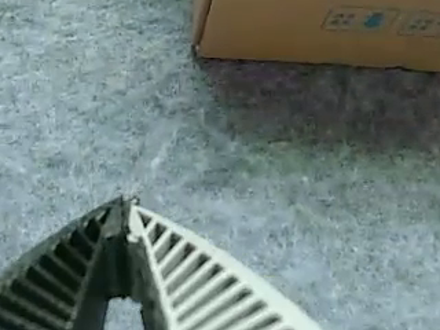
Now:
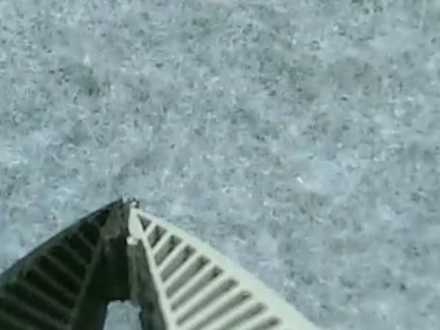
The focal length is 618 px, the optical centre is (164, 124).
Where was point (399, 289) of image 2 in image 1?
out of view
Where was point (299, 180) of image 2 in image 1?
out of view
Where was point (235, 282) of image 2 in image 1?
on the gripper
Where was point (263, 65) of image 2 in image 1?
hidden
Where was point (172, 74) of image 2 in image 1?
hidden
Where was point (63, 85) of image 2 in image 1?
hidden
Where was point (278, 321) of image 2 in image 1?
on the gripper
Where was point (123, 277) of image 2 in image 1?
on the gripper
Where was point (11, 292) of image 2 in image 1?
on the gripper
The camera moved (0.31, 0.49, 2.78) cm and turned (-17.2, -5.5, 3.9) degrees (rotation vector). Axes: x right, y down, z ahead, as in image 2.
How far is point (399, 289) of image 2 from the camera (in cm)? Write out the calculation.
Same point in image 1: out of view, so can't triangulate
Estimated depth ~ 13.5 cm
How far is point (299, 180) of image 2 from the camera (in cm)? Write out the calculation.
Same point in image 1: out of view, so can't triangulate
Estimated depth ~ 13.8 cm
